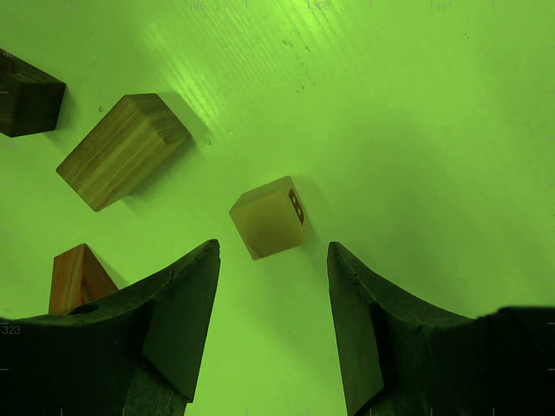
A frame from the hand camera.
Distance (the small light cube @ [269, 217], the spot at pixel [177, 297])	8.0 centimeters.
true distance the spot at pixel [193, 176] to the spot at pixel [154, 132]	4.1 centimeters.
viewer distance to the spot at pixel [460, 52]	15.8 centimeters.
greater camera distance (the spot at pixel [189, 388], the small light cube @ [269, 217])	The small light cube @ [269, 217].
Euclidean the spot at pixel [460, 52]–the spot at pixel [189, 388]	17.9 centimeters.
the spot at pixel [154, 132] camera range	16.0 centimeters.
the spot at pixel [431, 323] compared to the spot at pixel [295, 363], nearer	The spot at pixel [431, 323].
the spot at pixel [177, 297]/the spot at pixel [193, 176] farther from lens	The spot at pixel [193, 176].
